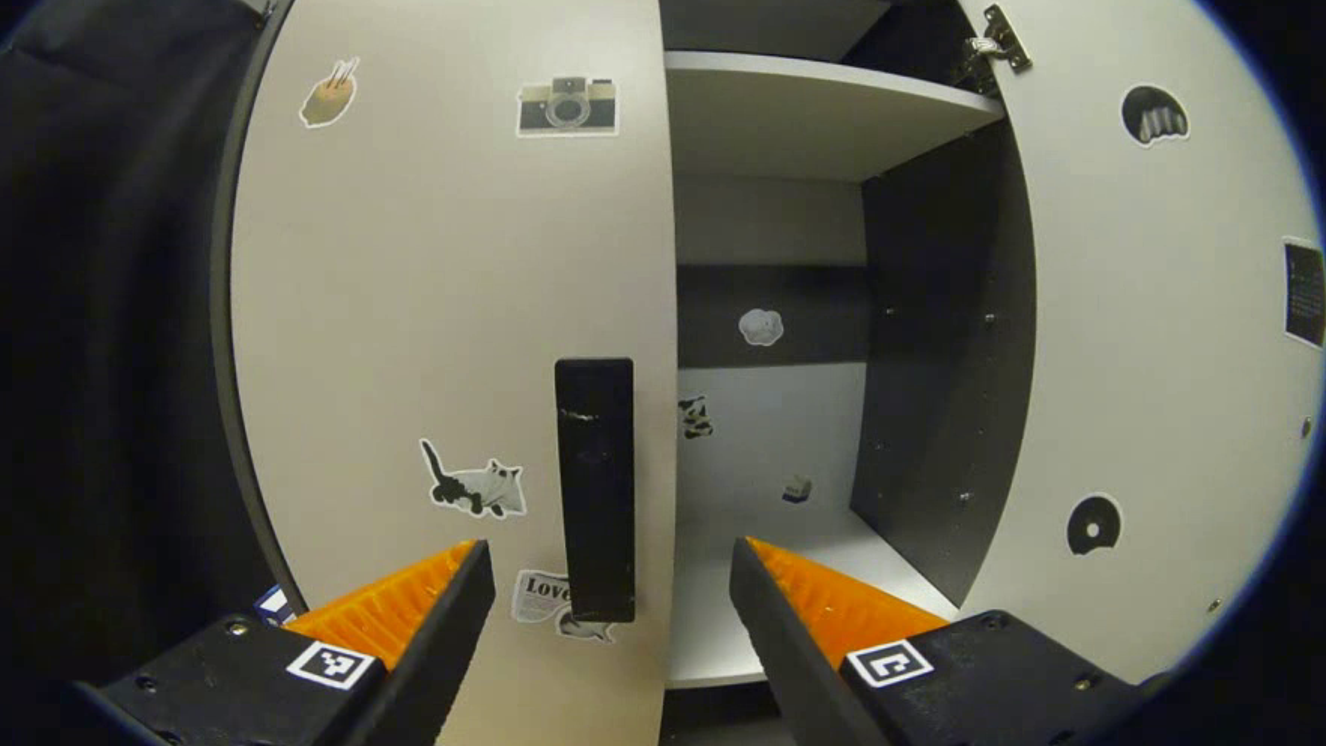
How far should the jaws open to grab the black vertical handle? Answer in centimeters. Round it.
3 centimeters.
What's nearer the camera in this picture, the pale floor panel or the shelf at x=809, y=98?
The shelf.
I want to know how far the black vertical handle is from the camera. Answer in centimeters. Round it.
18 centimeters.
